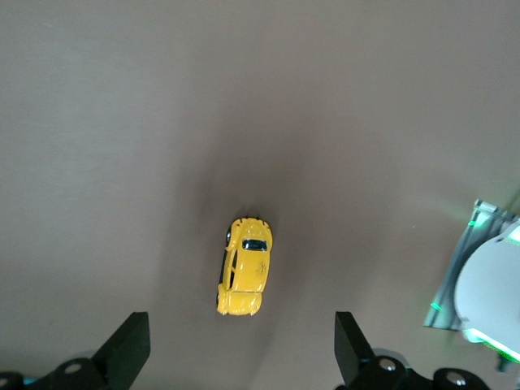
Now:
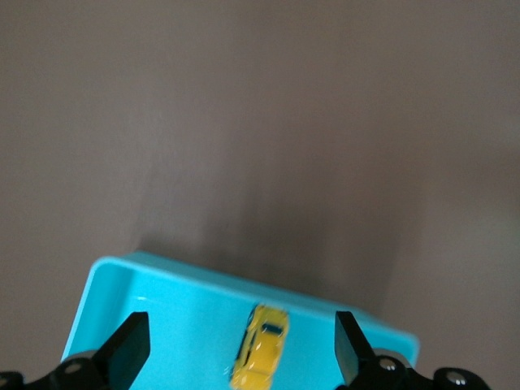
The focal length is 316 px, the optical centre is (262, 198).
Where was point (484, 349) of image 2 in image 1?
out of view
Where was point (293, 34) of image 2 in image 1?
[160, 78]
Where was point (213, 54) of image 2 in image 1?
[28, 98]
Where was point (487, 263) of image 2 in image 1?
hidden
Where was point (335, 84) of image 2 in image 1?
[214, 153]
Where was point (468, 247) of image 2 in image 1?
hidden
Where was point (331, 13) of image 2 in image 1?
[220, 53]
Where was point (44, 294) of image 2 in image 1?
out of view
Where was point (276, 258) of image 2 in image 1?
hidden
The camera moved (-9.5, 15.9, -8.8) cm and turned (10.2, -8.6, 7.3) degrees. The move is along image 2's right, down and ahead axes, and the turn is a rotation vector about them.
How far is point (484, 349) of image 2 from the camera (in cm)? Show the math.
Same point in image 1: out of view, so can't triangulate
Depth: about 44.0 cm
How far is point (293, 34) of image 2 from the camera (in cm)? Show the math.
Same point in image 1: (160, 78)
Lens distortion: small
Without the rotation = (160, 78) rotated by (-10.2, 8.6, -7.3) degrees = (204, 152)
Parallax in y = 152 - 34 = 118 px
Pixels from centre = 152 - 198 = -46 px
Depth = (focal length * move down - pixels from centre * move ahead) / parallax = (316 * 15.9 - (-46) * (-8.8)) / 118 = (5024.4 - 404.8) / 118 = 4619.6 / 118 = 39.1 cm
